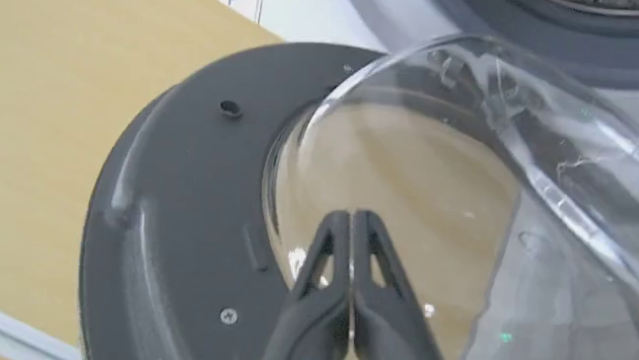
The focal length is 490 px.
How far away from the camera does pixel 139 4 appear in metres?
1.16

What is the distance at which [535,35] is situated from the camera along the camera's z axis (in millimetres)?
437

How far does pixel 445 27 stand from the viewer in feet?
1.48

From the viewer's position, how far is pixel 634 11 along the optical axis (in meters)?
0.39

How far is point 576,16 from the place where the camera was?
41.3 cm

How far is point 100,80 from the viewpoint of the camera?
1.09m

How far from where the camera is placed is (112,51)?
1.11 metres

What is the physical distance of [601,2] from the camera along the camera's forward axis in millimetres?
396
